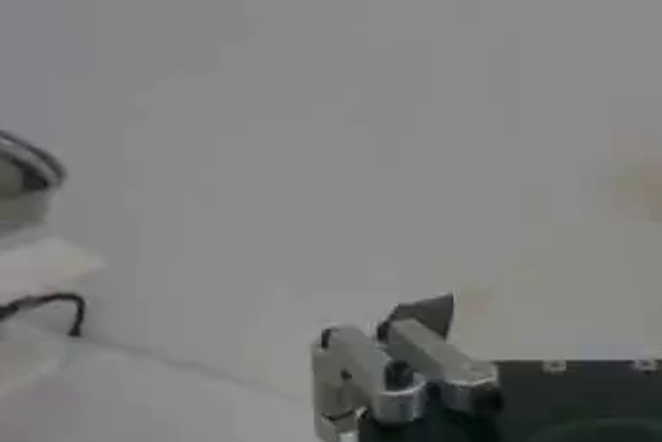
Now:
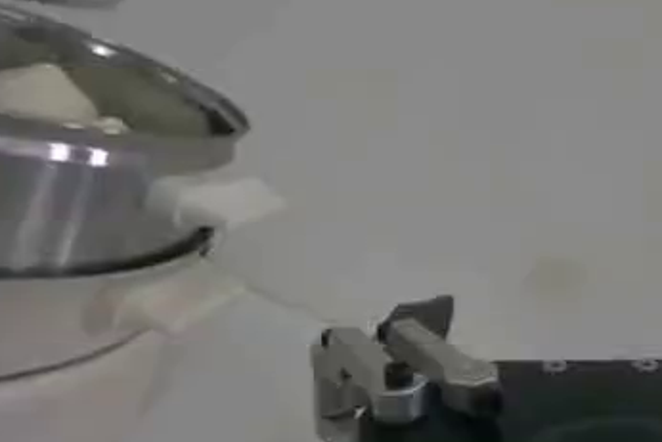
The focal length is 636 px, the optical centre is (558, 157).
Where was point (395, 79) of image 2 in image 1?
[271, 112]
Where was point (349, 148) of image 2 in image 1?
[228, 190]
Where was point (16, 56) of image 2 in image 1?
out of view
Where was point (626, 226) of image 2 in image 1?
[531, 244]
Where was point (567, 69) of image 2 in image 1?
[452, 86]
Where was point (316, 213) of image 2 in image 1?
[199, 262]
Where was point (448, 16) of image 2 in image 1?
[322, 41]
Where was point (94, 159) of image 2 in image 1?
out of view
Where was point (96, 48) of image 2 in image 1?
out of view
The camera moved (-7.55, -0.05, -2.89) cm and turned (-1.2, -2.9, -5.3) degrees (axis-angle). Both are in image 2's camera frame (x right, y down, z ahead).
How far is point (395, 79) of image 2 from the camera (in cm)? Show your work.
Same point in image 1: (271, 112)
Lens distortion: small
With the camera's turn undone = (271, 112) rotated by (1.2, 2.9, 5.3) degrees = (314, 75)
Shift in x = 314 - 395 = -81 px
Pixels from centre = 314 - 558 = -244 px
Depth = (focal length * move right - pixels from centre * move ahead) / shift = (636 * (-7.55) - (-244) * (-2.89)) / (-81) = (-4801.8 - 705.16) / (-81) = -5506.96 / (-81) = 68.0 cm
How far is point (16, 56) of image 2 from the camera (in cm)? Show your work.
Same point in image 1: out of view, so can't triangulate
Estimated depth: about 47.2 cm
